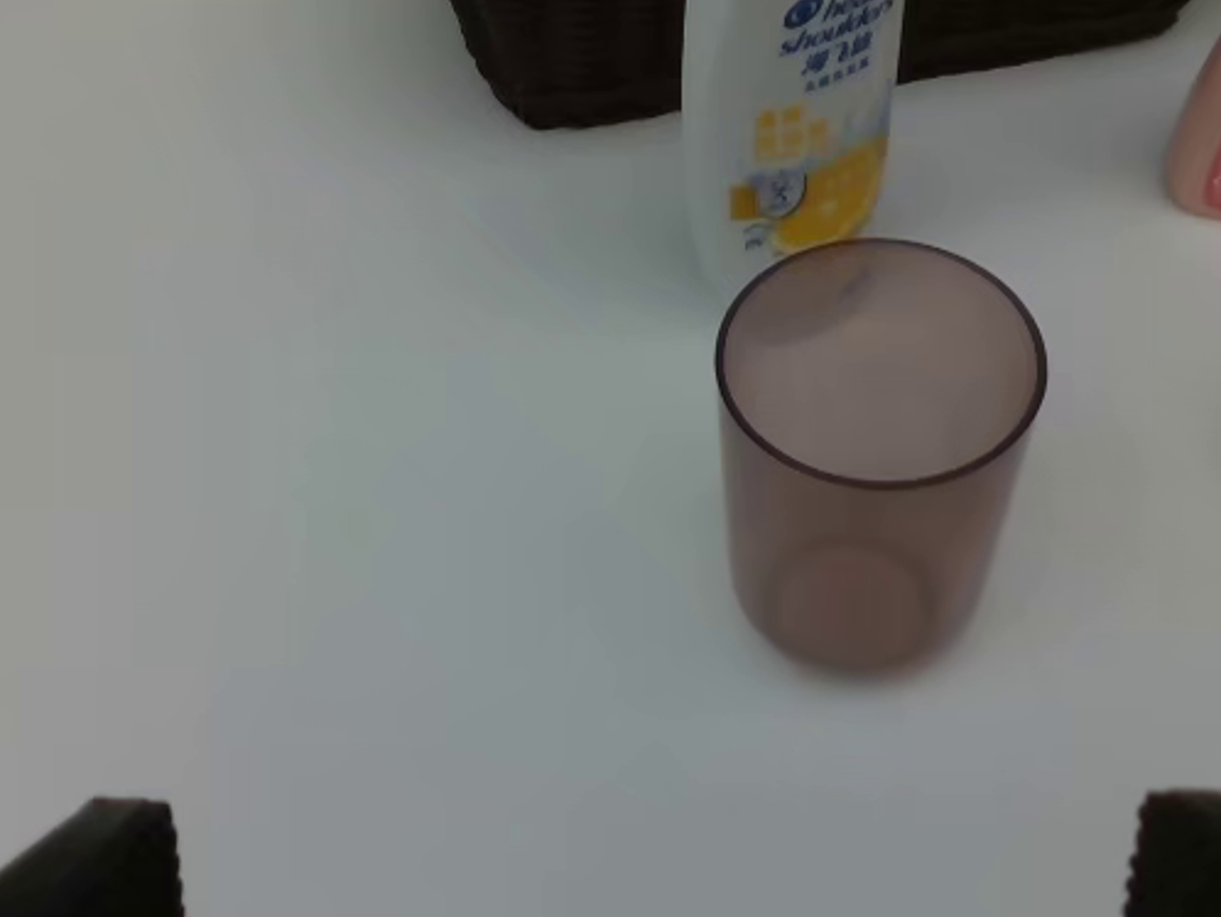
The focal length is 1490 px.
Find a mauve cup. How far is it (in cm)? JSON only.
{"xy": [876, 452], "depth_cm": 36.9}
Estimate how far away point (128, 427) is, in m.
0.450
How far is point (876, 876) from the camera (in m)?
0.359
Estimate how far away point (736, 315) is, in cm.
32.5
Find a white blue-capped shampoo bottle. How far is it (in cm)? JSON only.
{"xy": [798, 69], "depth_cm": 36.7}
